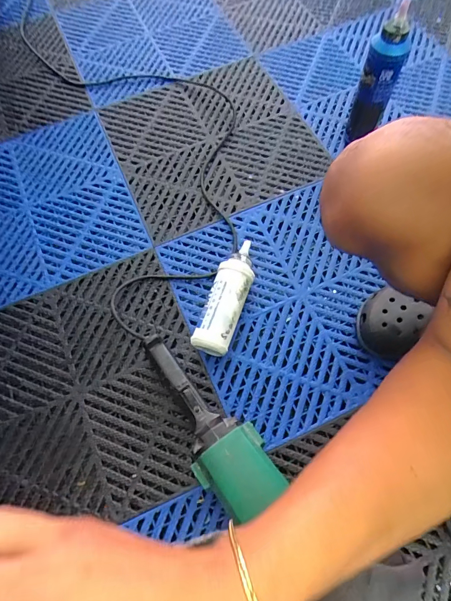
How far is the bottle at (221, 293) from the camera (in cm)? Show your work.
Endpoints: (250, 240), (205, 353)
Physical size ~ 19.9 cm
Size in pixels = sqrt((250 - 205)**2 + (353 - 240)**2) = 122 px
Focal length ~ 380 px
Distance from the camera = focal length * physical size / size in pixels = 380 * 19.9 / 122 = 62.0 cm
